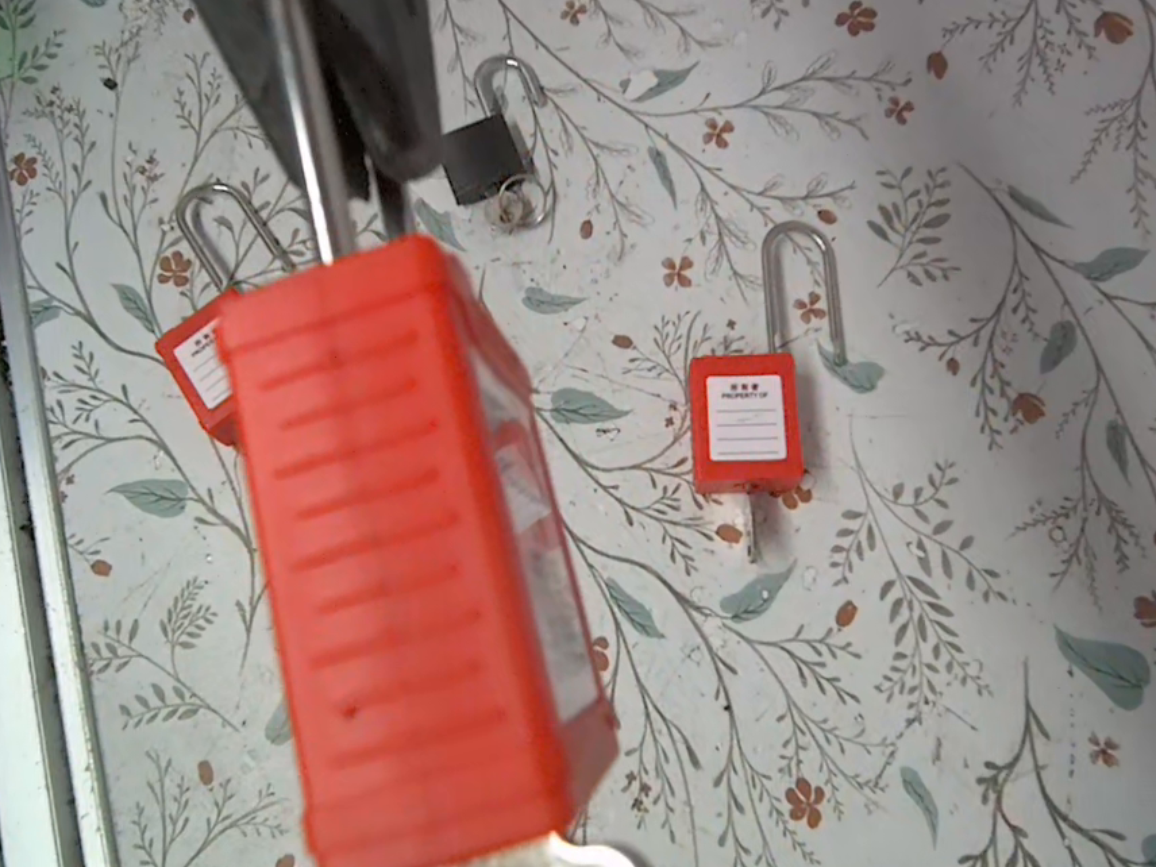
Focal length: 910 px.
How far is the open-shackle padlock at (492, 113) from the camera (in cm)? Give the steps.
Actual span ~ 7.3 cm
Edge pixels: (492, 57), (494, 216)
Span in pixels = sqrt((494 - 492)**2 + (216 - 57)**2) = 159 px
Depth = focal length * actual span / span in pixels = 910 * 7.3 / 159 = 41.8 cm
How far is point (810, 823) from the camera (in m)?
0.312
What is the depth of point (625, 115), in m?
0.393
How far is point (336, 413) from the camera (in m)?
0.073
